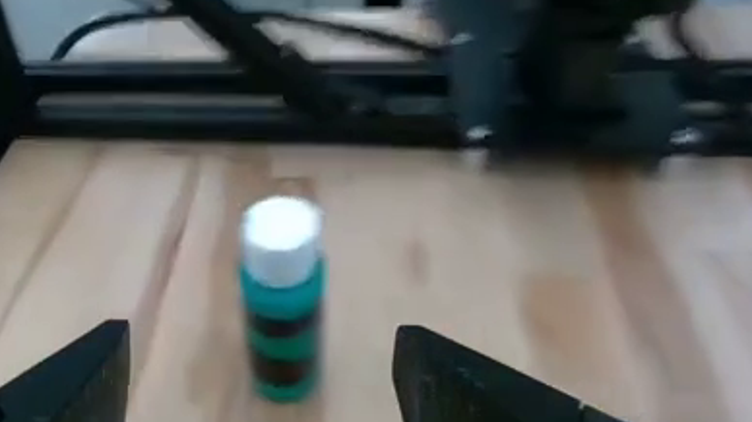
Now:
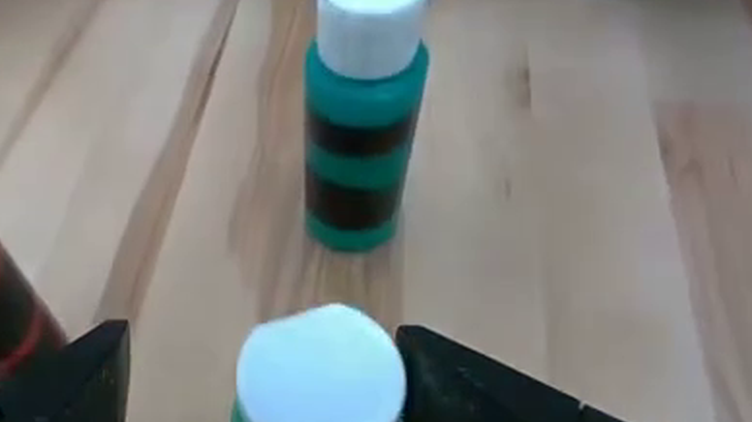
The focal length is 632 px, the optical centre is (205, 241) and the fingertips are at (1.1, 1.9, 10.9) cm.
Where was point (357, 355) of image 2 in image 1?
out of view
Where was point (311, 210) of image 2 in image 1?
[252, 370]
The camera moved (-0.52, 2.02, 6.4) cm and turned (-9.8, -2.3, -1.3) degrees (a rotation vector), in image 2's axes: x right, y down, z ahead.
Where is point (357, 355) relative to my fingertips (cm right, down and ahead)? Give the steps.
Match in image 1: out of view, so can't triangulate
Estimated depth: about 9.9 cm
Right of the camera = (x - centre x) * depth / focal length = (357 - 205) * 9.9 / 632 = 2.4 cm
Down from the camera = (y - centre y) * depth / focal length = (355 - 241) * 9.9 / 632 = 1.8 cm
Offset = (right, down, depth) - fingertips = (2.4, 1.8, 9.9) - (1.1, 1.9, 10.9) = (1.3, -0.1, -1.0) cm
Would closing now pinch that exact spot? yes
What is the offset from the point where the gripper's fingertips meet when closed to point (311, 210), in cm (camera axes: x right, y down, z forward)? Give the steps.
Match in image 1: (252, 370)
Lens distortion: small
With the camera's turn undone = (252, 370) rotated by (9.8, 2.3, 1.3) degrees = (275, 262)
Parallax in y = 262 - 210 = 52 px
Pixels from centre = 262 - 241 = 21 px
Depth = (focal length * move down - pixels from centre * move ahead) / parallax = (632 * 2.02 - 21 * 6.4) / 52 = (1276.64 - 134.4) / 52 = 1142.24 / 52 = 22.0 cm
Right of the camera = (x - centre x) * depth / focal length = (311 - 205) * 22.0 / 632 = 3.7 cm
Down from the camera = (y - centre y) * depth / focal length = (210 - 241) * 22.0 / 632 = -1.1 cm
Offset = (right, down, depth) - fingertips = (3.7, -1.1, 22.0) - (1.1, 1.9, 10.9) = (2.6, -3.0, 11.1) cm
Would closing now pinch that exact spot? no
